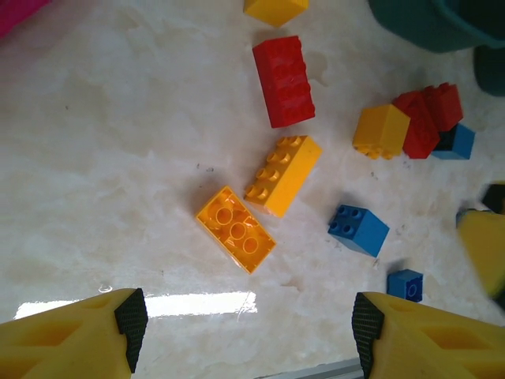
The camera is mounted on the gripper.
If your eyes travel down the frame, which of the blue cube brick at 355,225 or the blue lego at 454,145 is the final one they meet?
the blue cube brick
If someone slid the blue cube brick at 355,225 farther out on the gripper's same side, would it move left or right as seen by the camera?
right
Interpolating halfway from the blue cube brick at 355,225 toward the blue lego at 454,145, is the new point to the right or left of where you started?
right
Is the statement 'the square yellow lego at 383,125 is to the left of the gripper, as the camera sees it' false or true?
false
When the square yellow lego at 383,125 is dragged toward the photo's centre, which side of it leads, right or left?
left
